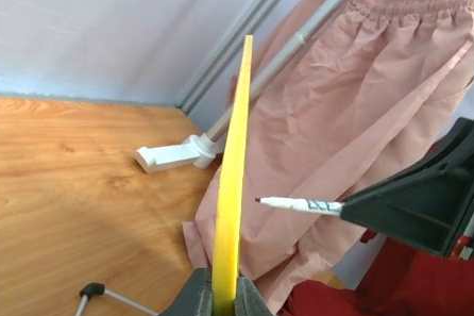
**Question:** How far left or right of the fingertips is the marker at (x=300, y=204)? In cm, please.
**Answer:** 5.7 right

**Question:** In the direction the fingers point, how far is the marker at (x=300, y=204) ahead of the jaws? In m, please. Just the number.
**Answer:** 0.165

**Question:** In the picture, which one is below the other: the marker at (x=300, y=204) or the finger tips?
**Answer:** the finger tips

